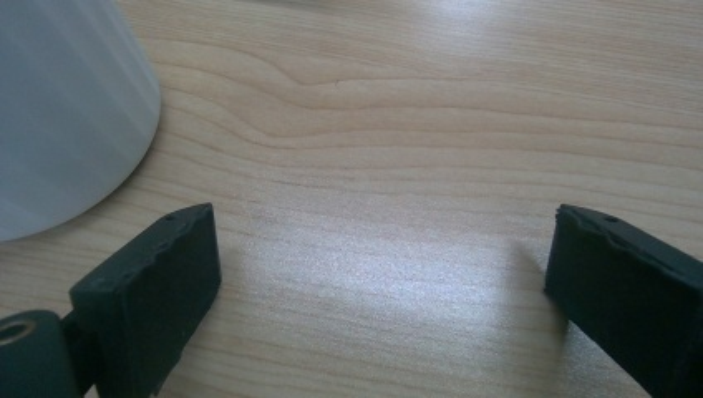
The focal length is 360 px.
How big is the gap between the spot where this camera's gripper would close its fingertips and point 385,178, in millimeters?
13

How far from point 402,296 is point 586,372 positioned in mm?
49

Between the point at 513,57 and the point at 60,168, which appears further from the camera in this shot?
the point at 513,57

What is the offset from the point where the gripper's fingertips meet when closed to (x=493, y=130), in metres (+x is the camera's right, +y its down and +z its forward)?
(0.040, -0.030, 0.011)

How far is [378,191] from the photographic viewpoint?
113mm

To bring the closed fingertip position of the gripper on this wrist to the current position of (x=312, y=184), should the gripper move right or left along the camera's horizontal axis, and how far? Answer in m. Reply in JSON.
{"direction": "left", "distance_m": 0.021}

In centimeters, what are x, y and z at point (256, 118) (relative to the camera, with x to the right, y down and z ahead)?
(-3.3, -2.8, 12.6)

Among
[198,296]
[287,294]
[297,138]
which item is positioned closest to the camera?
[198,296]

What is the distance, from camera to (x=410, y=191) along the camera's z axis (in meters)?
0.113

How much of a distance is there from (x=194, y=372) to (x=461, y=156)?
9.9 cm

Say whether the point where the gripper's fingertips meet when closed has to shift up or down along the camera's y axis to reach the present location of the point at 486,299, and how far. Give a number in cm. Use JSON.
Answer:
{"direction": "down", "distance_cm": 2.1}

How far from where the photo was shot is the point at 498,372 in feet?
0.296

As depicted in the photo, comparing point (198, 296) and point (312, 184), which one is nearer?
point (198, 296)

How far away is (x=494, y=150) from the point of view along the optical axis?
0.394 feet

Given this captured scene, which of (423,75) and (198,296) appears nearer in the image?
(198,296)

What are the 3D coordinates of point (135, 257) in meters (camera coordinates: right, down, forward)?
(-0.038, 0.010, 0.063)

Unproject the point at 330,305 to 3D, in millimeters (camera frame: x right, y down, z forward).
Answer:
(-5, 29, 97)

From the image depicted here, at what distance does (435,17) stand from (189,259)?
135mm

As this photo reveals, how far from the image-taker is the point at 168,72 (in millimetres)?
136

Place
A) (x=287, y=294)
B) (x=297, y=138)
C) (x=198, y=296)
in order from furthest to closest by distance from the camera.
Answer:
(x=297, y=138) → (x=287, y=294) → (x=198, y=296)

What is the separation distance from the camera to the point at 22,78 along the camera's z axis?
7.4 centimetres

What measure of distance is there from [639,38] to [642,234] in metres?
0.119

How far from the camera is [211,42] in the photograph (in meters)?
0.143

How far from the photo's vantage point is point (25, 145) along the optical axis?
8.1cm

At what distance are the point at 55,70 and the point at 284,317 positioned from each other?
3.09 inches

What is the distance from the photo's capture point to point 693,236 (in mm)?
107

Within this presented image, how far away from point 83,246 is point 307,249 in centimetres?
6.5
